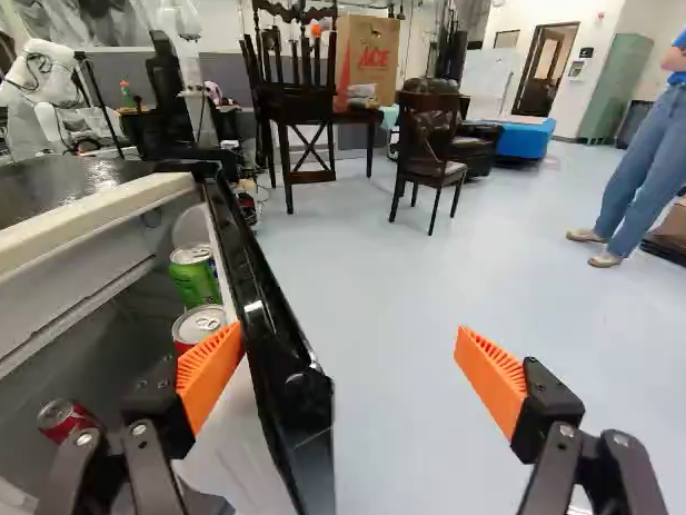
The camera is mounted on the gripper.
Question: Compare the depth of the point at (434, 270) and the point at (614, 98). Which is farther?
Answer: the point at (614, 98)

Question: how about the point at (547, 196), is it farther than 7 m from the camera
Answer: no

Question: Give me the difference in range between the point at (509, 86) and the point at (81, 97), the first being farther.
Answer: 3.61 m

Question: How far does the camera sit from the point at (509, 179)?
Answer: 3.27 m

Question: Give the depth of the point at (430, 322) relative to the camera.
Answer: 1.22 m

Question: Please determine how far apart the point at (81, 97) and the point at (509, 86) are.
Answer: 7.18 m

